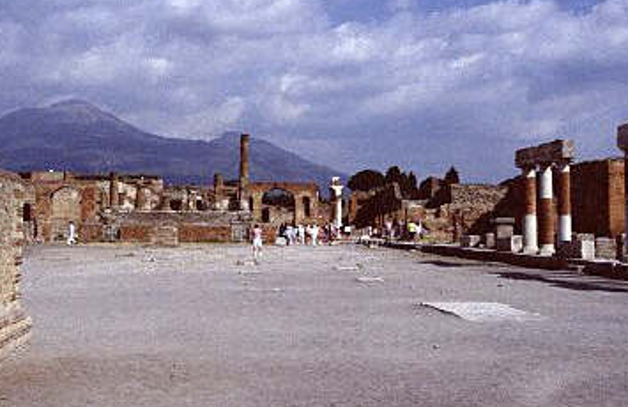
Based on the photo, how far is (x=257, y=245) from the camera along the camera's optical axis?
3813cm

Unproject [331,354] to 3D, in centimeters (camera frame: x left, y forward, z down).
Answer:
(-18, 884, 157)

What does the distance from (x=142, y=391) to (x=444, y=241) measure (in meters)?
51.9

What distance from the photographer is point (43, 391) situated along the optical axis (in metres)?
6.77

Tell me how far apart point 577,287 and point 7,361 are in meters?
14.2

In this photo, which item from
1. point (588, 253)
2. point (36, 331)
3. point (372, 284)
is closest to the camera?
point (36, 331)

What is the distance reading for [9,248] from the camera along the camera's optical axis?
8974mm

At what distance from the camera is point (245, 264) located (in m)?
28.2

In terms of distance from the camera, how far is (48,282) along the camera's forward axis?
65.4ft

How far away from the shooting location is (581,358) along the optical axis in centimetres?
876

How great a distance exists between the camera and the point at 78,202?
2418 inches

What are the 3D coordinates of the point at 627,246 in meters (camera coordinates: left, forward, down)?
(-8.37, 23.37, 1.14)

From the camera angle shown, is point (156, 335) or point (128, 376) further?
point (156, 335)

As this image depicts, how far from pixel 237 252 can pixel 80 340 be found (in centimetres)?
2962

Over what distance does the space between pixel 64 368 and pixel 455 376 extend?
141 inches

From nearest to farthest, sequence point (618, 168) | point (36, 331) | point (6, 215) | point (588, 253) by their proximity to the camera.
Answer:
point (6, 215)
point (36, 331)
point (588, 253)
point (618, 168)

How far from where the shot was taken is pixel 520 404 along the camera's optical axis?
651 cm

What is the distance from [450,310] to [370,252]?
28.0m

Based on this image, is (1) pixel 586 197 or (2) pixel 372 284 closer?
(2) pixel 372 284

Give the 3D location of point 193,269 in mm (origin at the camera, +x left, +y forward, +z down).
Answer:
(3619, 25146, 1992)

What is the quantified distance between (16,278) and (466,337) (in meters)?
5.34

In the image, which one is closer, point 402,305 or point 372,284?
point 402,305

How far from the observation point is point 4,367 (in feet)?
25.7
